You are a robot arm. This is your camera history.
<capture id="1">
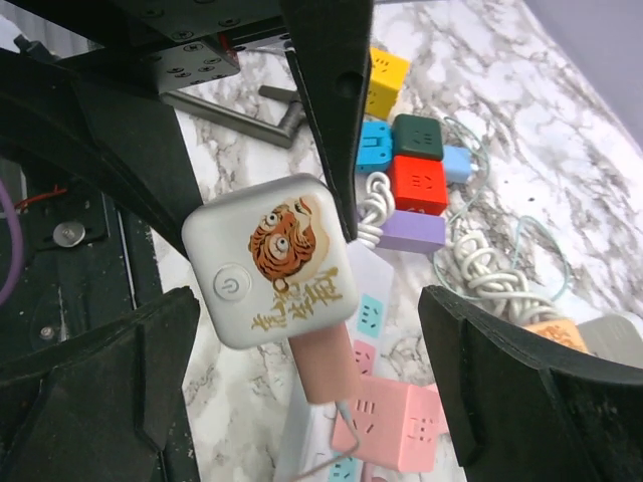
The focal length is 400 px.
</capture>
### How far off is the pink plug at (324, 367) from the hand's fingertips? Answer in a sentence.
Distance is 0.040 m.

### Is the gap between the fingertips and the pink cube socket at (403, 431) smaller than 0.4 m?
yep

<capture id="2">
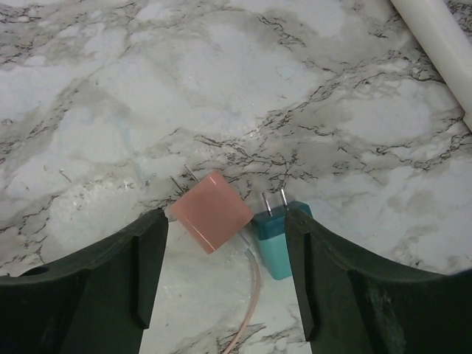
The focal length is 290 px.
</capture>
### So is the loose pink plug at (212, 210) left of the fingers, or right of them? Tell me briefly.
Hmm, left.

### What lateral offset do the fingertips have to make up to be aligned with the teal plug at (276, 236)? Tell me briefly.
Looks like 0.032 m right.

